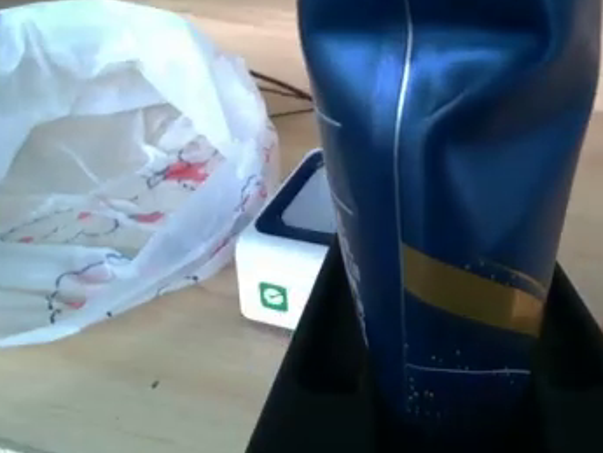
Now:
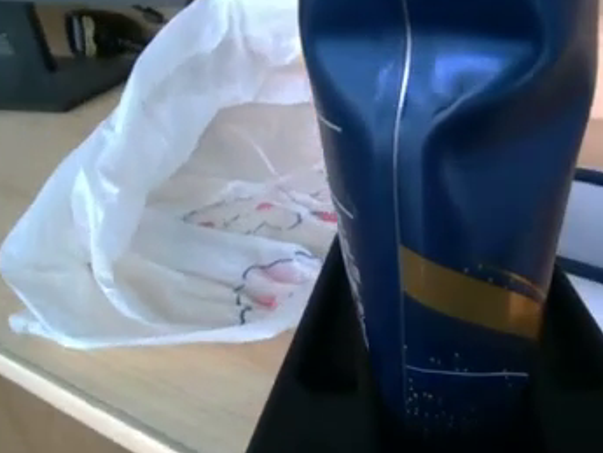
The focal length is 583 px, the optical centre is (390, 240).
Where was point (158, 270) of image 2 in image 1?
out of view
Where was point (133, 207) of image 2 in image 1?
out of view
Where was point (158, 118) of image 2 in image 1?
out of view
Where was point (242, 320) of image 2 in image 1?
[51, 322]
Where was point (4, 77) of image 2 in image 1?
out of view
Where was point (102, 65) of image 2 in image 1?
out of view
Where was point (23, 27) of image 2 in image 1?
out of view
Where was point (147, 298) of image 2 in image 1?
out of view
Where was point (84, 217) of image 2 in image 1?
out of view
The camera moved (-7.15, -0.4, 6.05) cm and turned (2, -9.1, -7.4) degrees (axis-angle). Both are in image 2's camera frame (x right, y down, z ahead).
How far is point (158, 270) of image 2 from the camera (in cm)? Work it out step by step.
Match in image 1: out of view, so can't triangulate
Estimated depth ≈ 34.6 cm
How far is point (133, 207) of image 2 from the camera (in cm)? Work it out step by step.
Match in image 1: out of view, so can't triangulate
Estimated depth ≈ 36.1 cm
